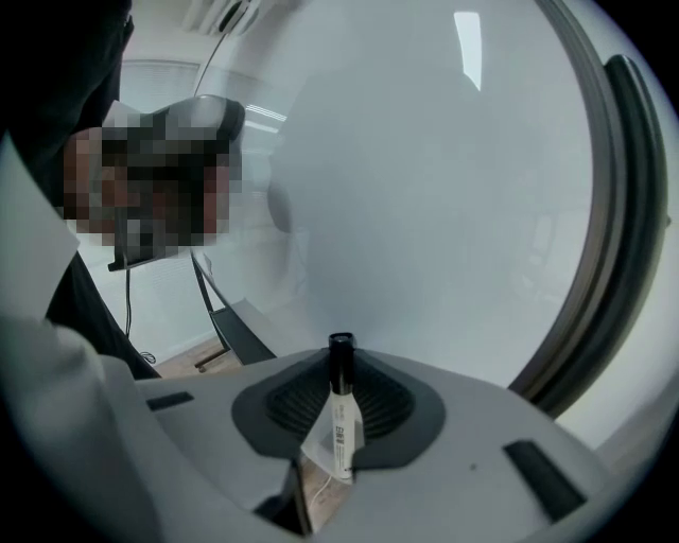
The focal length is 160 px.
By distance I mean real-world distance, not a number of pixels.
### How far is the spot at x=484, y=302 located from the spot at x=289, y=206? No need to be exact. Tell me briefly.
Looks like 16 cm.

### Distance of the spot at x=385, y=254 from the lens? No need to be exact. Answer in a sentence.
It's 10 cm away.

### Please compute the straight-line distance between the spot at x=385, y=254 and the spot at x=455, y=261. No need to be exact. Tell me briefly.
Roughly 4 cm.

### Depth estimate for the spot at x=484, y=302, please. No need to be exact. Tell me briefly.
Depth: 7 cm.

